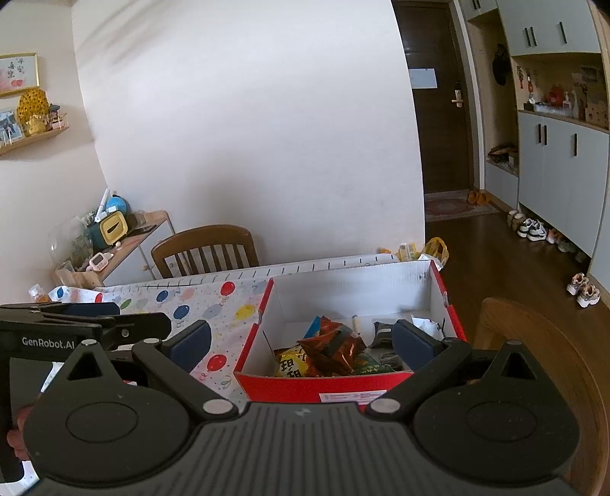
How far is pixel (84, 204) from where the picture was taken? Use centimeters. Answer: About 111.9 centimeters.
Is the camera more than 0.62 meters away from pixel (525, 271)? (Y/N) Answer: Y
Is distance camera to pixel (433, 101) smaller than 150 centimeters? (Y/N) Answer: N
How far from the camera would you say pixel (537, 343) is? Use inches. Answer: About 12.8 inches from the camera.
